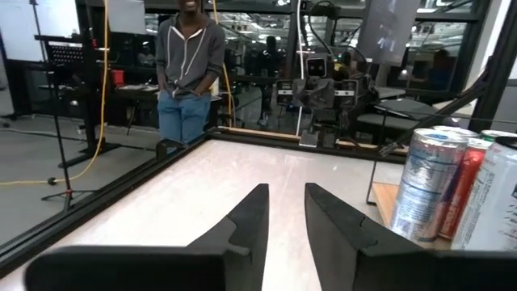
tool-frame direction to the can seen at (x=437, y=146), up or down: down
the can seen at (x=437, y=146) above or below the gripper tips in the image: above
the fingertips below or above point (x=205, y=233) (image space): above
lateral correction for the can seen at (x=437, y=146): right
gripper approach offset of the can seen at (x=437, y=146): 17 cm
